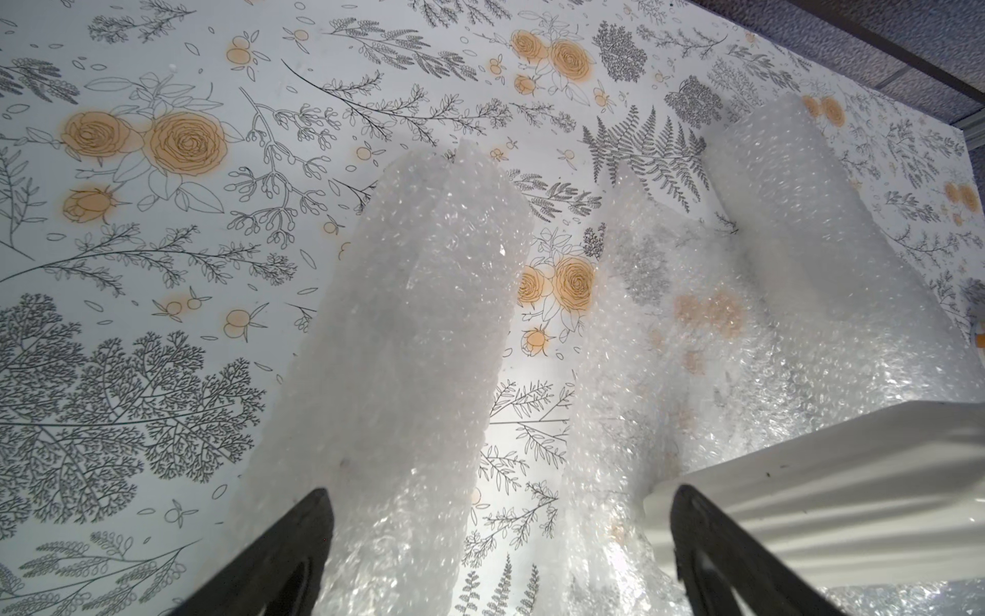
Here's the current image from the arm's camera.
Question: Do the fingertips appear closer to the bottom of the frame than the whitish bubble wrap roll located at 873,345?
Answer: yes

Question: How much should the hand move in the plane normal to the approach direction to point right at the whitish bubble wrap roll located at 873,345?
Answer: right: 10.8 inches, down: 1.9 inches

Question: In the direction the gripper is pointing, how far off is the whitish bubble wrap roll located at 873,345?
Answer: 5.9 inches

